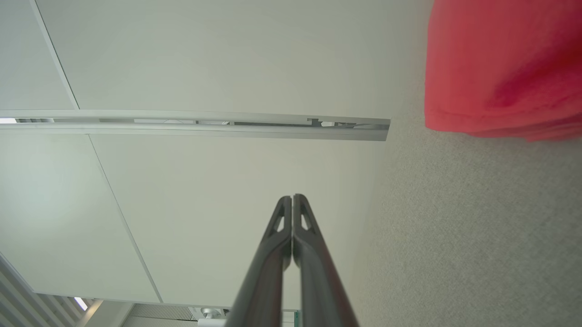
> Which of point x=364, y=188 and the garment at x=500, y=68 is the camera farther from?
Point x=364, y=188.
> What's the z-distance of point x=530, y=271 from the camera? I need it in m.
About 0.140 meters.
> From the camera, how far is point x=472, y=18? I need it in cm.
About 14.0 centimeters.
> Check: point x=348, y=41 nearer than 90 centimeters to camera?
Yes.
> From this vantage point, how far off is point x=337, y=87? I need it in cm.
About 66.0 centimeters.
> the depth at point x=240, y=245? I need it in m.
About 1.008 meters.
